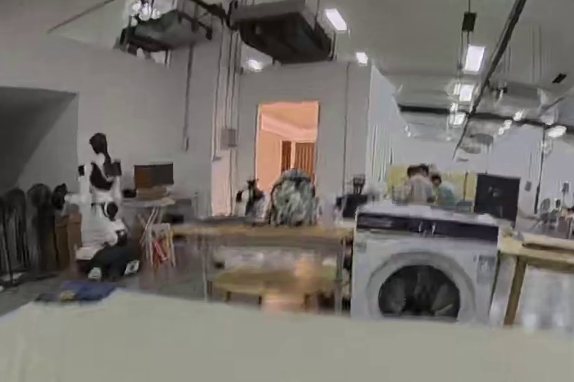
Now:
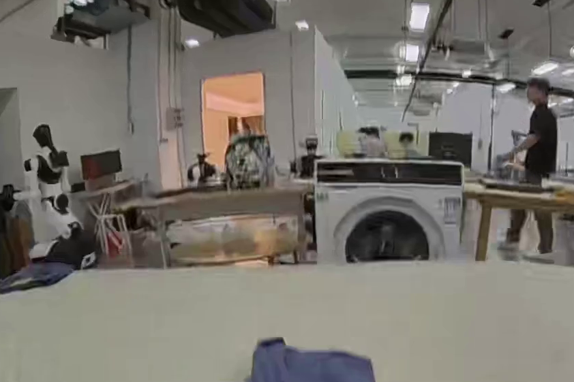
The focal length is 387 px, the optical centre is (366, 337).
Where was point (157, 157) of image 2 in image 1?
[208, 174]
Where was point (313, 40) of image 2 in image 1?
[370, 74]
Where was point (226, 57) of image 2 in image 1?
[283, 84]
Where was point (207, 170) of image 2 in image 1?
[256, 195]
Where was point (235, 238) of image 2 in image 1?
[275, 269]
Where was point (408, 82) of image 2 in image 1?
[460, 121]
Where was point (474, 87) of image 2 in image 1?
[526, 130]
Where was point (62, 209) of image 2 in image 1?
[111, 215]
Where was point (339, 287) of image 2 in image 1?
[363, 345]
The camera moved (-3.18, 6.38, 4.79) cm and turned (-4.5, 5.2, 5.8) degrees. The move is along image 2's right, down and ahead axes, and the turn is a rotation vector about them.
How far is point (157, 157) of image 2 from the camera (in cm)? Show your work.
In image 1: (208, 174)
Lens distortion: too large to triangulate
Estimated depth ≈ 507.6 cm
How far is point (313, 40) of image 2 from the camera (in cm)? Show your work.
In image 1: (370, 74)
Lens distortion: too large to triangulate
Estimated depth ≈ 493.8 cm
